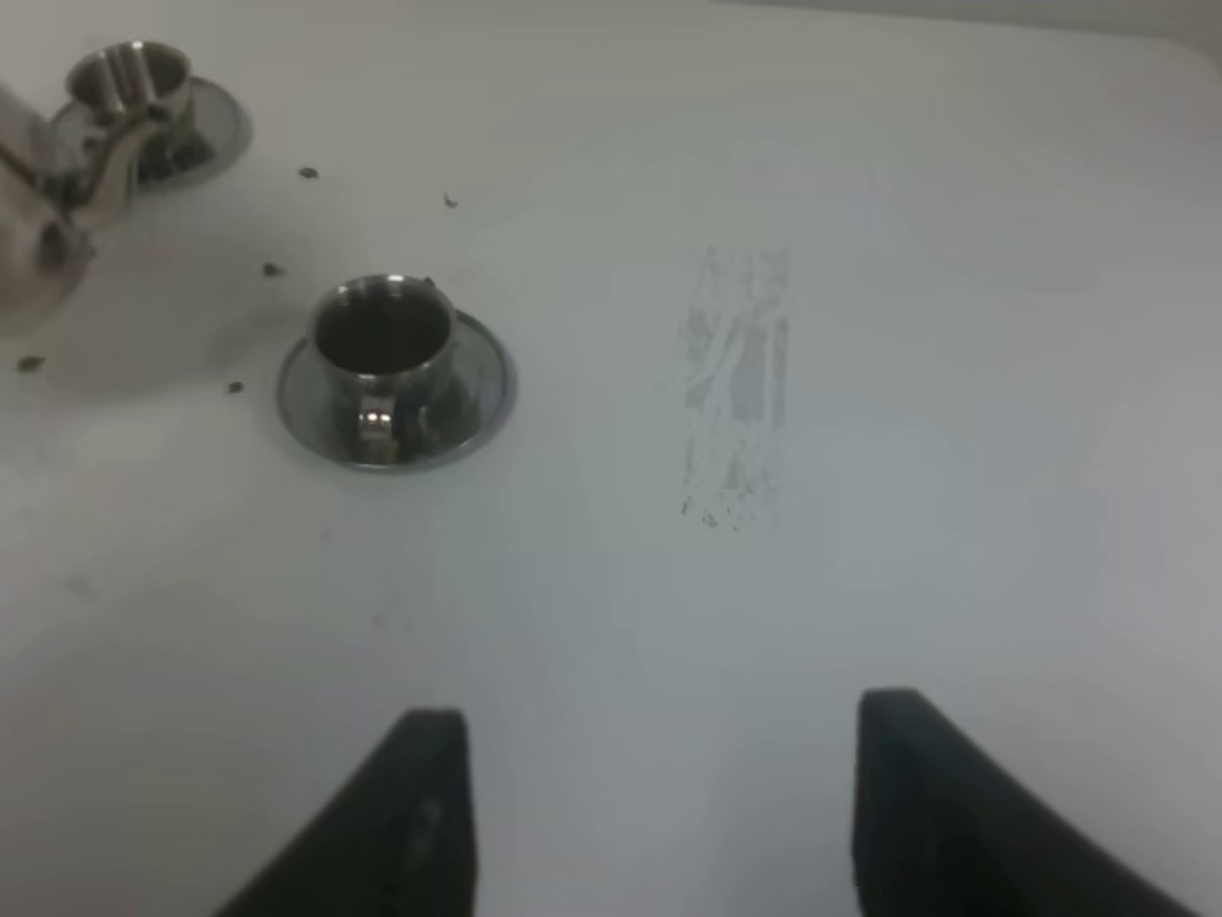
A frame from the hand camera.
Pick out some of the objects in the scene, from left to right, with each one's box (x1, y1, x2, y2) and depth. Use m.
- metal saucer: [52, 76, 252, 191]; 0.572 m
- metal saucer: [277, 313, 514, 472]; 0.458 m
- metal cup: [309, 275, 456, 455]; 0.455 m

